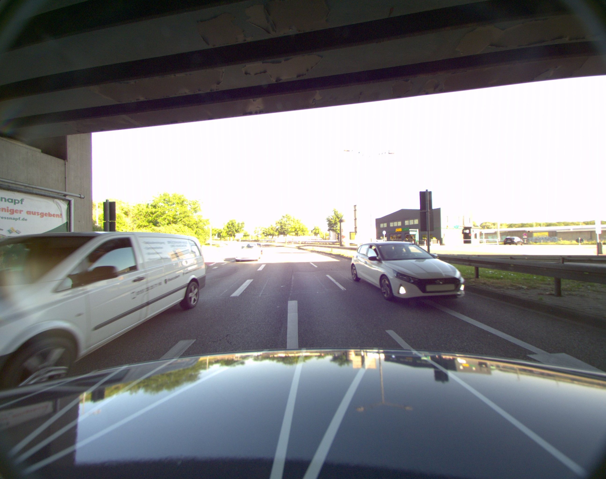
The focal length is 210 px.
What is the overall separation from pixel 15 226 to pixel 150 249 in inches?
228

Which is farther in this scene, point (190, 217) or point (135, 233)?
point (190, 217)

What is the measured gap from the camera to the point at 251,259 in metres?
18.0

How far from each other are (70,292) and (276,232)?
70086 millimetres

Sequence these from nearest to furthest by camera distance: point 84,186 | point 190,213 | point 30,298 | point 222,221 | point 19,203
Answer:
point 30,298 < point 19,203 < point 84,186 < point 190,213 < point 222,221

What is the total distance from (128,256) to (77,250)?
0.63m

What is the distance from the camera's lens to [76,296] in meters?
2.62

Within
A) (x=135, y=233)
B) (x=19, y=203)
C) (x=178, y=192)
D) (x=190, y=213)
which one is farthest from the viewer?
(x=178, y=192)

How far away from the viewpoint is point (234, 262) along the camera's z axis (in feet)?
61.8

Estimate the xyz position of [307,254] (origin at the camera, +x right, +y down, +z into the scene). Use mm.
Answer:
(390, 1530, 25827)

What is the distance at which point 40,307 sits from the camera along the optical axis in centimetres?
225

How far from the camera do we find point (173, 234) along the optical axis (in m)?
42.1

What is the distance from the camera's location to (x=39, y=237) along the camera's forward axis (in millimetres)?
6709

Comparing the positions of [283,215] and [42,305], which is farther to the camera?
[283,215]

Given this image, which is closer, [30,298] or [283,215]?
[30,298]

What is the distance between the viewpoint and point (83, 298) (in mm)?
2680

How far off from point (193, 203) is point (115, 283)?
60.6 meters

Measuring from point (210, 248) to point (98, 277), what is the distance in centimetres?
5117

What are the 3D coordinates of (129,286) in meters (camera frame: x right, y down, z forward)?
(-2.80, 0.72, 3.42)

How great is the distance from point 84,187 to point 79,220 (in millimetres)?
1315

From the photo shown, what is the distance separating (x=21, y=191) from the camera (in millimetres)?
5892

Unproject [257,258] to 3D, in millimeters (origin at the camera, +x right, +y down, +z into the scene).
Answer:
(-4004, 1410, 18402)

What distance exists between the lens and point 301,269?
12843mm
